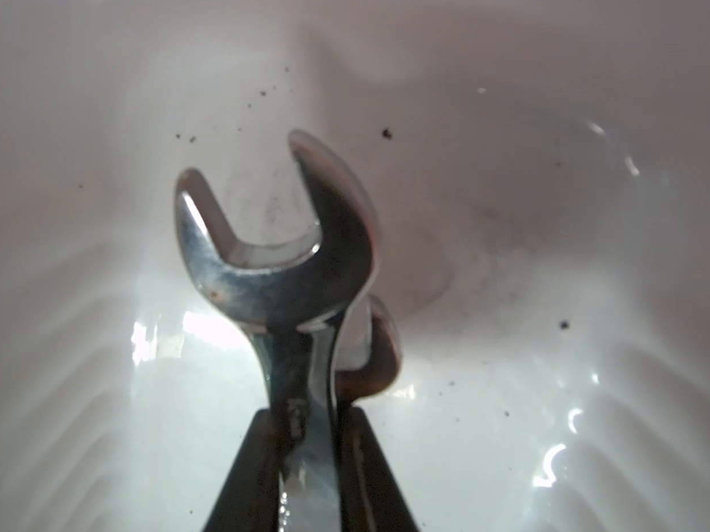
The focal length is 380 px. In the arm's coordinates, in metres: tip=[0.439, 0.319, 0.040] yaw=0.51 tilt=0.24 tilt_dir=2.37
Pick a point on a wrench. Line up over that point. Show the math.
Wrench: pixel (280, 287)
Going straight down, the gripper lands at: (309, 434)
Offset right in the image ≈ -0.006 m
Offset up in the image ≈ 0.041 m
Image right, in the arm's axes = (cos(yaw), sin(yaw)) = (cos(0.51), sin(0.51)) = (0.873, 0.488)
Image up, in the arm's axes = (-sin(yaw), cos(yaw)) = (-0.488, 0.873)
Move = offset right × image right + offset up × image up = -0.006 × (0.873, 0.488) + 0.041 × (-0.488, 0.873) = (-0.025, 0.033) m
Target = tip + move = (0.439, 0.319) + (-0.025, 0.033) = (0.414, 0.352) m
Distance to move = √((-0.025)² + 0.033²) = 0.041 m
Lined up to begin with (within 0.02 m)? 0.041 ≥ 0.02, so no
